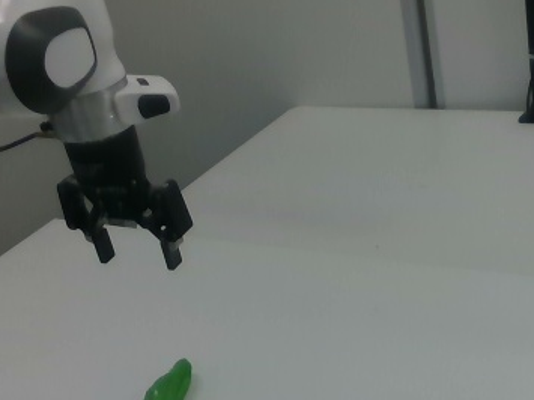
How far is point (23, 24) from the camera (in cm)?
79.3
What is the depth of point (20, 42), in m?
0.787
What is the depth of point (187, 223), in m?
1.004
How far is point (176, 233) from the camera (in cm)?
99.2
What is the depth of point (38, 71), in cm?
79.7
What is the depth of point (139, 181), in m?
0.977
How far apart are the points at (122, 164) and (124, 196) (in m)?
0.046
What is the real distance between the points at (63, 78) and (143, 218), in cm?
20.6
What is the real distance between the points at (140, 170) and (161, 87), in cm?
9.1
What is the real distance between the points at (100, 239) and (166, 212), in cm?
11.9
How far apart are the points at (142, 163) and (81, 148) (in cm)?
6.5
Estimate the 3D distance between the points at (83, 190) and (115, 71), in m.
0.154
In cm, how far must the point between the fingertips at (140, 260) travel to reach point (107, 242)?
4.7
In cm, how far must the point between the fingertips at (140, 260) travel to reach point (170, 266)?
5.0
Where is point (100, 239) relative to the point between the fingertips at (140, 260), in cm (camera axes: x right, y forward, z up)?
-4.6, -0.3, 2.4
